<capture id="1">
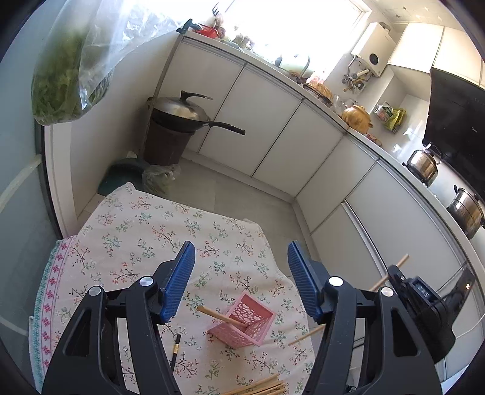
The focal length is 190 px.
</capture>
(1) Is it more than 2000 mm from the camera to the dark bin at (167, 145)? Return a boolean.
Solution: False
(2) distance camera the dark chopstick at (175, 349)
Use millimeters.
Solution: 232 mm.
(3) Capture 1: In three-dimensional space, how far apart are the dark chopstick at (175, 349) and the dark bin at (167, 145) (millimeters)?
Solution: 836 mm.
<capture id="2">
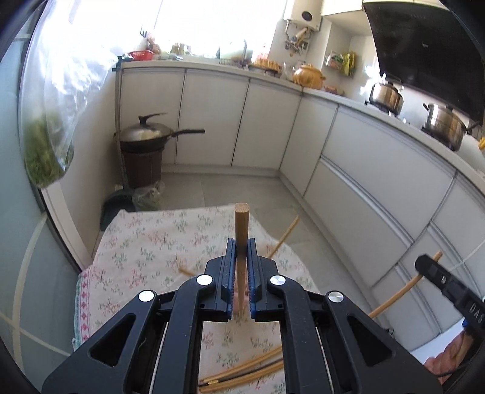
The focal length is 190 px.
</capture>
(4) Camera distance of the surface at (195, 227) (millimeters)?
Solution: 548 mm.
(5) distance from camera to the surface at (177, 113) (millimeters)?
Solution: 1018 mm.
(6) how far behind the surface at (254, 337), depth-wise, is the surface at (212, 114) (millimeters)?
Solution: 769 mm.
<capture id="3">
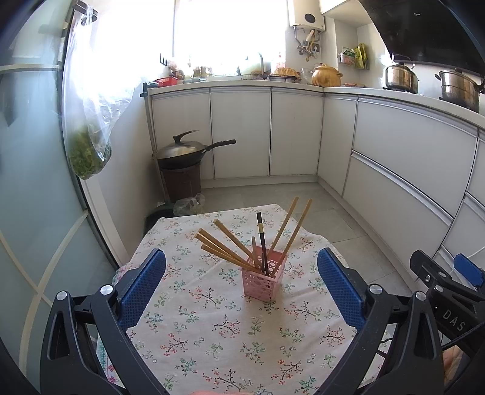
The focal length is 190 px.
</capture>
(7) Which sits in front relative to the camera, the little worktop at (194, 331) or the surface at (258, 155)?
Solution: The little worktop at (194, 331).
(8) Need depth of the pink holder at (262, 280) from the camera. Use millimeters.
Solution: 321 mm.
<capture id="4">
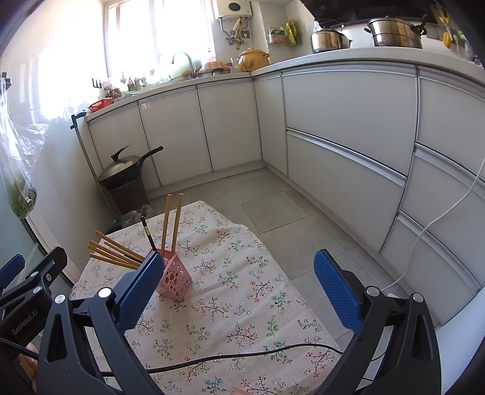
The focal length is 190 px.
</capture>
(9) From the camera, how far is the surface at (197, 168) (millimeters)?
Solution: 1337 mm.
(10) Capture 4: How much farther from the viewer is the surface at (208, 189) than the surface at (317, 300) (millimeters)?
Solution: 808 mm.
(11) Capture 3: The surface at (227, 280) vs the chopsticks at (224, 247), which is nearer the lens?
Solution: The chopsticks at (224, 247).
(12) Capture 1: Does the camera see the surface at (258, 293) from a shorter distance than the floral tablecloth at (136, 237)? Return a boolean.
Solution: False
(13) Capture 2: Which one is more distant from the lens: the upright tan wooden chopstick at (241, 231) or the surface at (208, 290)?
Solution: The upright tan wooden chopstick at (241, 231).
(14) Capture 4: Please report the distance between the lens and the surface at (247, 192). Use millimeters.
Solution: 1243 mm.
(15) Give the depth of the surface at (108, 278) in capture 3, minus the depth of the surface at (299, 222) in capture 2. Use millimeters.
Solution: -725 mm.
